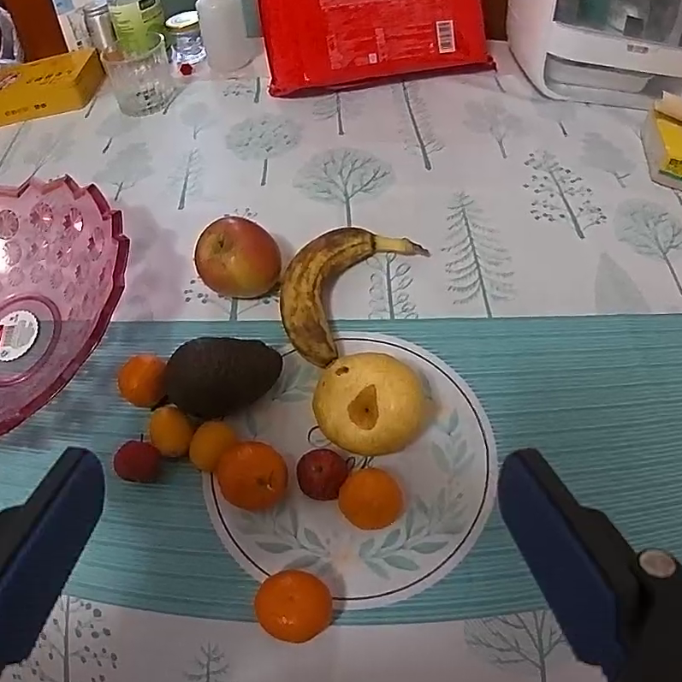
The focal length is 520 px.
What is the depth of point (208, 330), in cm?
41.8
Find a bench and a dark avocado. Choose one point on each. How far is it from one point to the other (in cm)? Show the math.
Bench: at (600, 197), depth ≈ 47.8 cm
Dark avocado: at (221, 376), depth ≈ 34.6 cm
Difference in the image plane ≈ 40.1 cm
Depth difference = 47.8 − 34.6 = 13.2 cm
Distance = √(difference in the image plane² + depth difference²) = √(40.1² + 13.2²) = 42.2 cm
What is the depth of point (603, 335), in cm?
38.6
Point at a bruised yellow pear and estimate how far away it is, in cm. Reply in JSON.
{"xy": [370, 402], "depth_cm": 32.2}
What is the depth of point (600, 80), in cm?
54.8
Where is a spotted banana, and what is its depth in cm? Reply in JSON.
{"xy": [319, 289], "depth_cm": 40.5}
